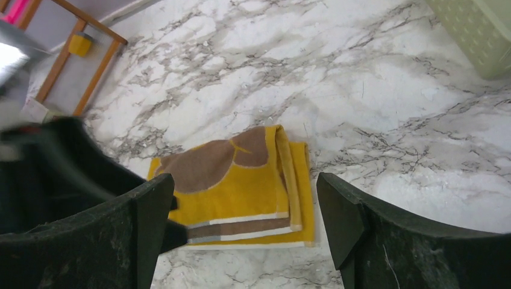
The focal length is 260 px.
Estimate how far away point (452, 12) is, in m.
0.253
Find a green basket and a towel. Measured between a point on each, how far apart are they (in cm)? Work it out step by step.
Green basket: at (474, 19), depth ≈ 22.3 cm
Towel: at (237, 174), depth ≈ 34.6 cm
Offset across the image ≈ 25.9 cm
Depth offset = 34.6 - 22.3 = 12.3 cm
Distance = √(offset across the image² + depth offset²) = √(25.9² + 12.3²) = 28.7 cm
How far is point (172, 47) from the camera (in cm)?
48.2
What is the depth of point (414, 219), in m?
0.081
